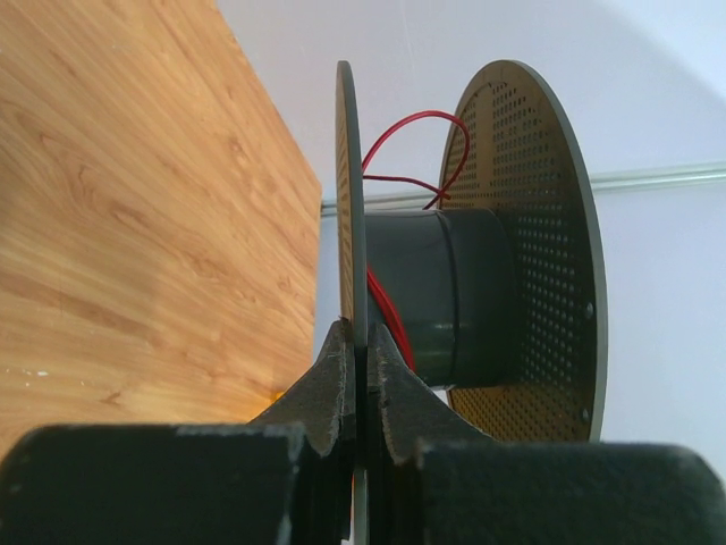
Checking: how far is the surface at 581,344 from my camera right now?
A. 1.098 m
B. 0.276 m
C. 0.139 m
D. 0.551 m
C
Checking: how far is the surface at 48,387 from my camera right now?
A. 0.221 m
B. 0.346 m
B
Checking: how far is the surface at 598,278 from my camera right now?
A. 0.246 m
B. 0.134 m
B
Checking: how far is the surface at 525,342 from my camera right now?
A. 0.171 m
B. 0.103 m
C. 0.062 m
A
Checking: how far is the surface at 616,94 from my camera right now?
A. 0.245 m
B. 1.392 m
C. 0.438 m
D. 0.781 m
D
